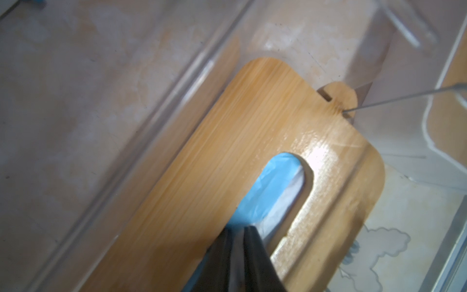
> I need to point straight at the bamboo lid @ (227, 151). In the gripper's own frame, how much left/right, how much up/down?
0.4 cm left; 4.6 cm up.
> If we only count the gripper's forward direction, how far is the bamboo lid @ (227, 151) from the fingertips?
1.2 cm.
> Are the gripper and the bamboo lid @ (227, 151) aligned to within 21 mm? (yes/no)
No.
